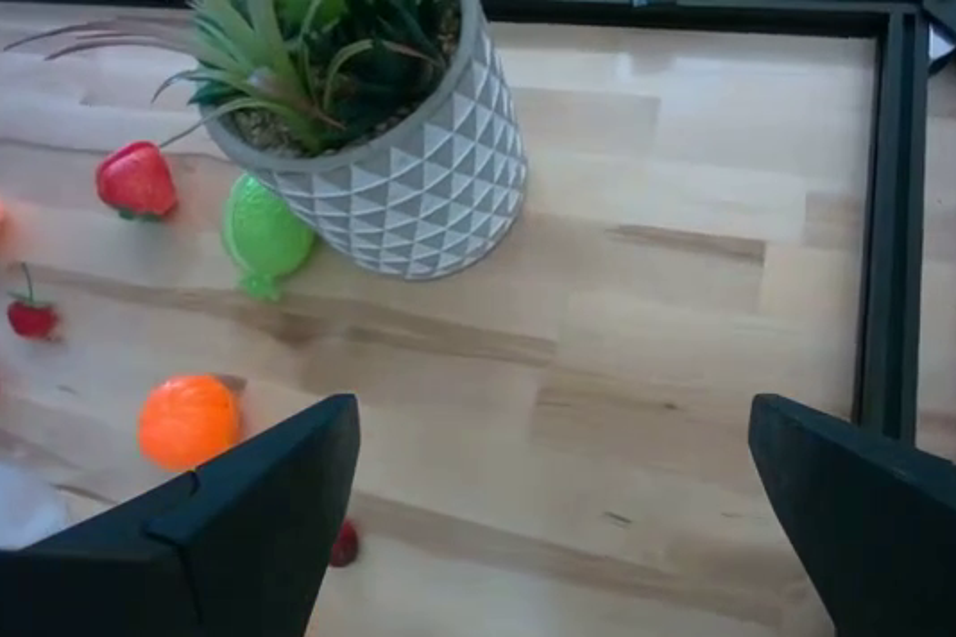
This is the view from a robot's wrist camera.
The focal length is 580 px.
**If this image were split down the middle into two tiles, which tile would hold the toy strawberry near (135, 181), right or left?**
left

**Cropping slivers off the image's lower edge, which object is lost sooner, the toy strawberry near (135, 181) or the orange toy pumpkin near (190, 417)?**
the orange toy pumpkin

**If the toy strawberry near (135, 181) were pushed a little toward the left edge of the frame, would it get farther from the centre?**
yes

